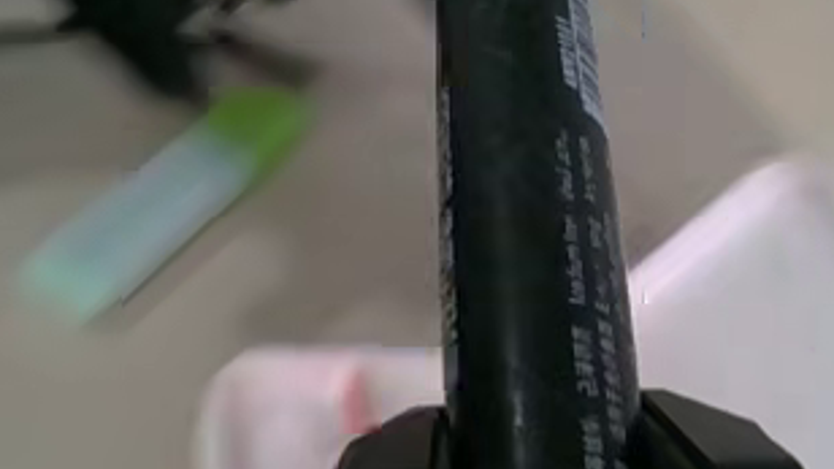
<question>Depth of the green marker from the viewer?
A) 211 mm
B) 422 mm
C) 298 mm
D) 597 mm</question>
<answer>C</answer>
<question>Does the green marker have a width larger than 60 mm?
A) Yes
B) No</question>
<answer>B</answer>
